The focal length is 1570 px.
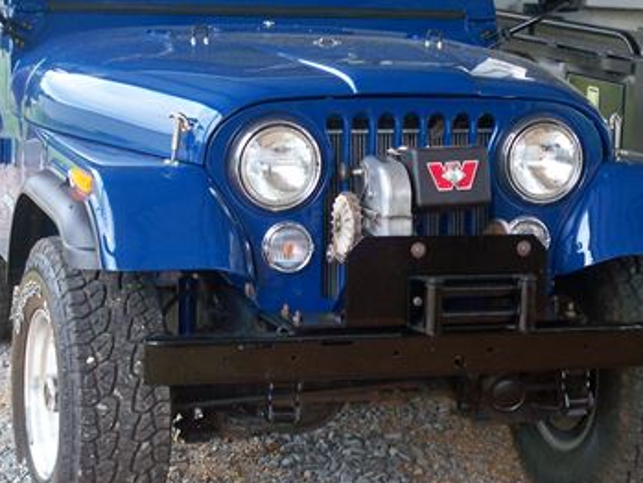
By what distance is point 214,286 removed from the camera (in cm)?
416

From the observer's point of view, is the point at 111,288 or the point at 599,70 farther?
the point at 599,70

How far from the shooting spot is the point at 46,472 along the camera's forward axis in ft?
14.1

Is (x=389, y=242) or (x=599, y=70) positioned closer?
(x=389, y=242)

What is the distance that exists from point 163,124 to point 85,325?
551 mm

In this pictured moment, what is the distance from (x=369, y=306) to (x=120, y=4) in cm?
163

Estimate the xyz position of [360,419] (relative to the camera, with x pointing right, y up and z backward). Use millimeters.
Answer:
(130, -599, -5300)

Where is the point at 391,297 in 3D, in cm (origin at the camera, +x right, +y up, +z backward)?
(17, -14, -384)

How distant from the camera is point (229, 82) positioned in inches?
158

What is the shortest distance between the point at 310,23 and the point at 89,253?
5.23ft

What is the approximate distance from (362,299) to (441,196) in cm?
33

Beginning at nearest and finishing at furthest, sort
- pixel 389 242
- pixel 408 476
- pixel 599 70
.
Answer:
pixel 389 242 → pixel 408 476 → pixel 599 70

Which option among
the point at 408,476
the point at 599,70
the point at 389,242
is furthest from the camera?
the point at 599,70

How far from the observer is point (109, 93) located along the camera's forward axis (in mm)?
4268

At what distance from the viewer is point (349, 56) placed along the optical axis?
168 inches

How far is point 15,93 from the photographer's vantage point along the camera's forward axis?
191 inches

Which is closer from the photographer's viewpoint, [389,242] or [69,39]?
[389,242]

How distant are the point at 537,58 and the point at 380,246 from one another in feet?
16.0

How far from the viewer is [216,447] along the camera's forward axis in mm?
5004

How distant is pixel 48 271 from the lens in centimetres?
408

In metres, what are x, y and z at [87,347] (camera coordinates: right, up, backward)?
(-0.58, -0.26, -3.89)

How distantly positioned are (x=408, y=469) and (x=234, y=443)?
577 mm

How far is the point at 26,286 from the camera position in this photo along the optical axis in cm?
434
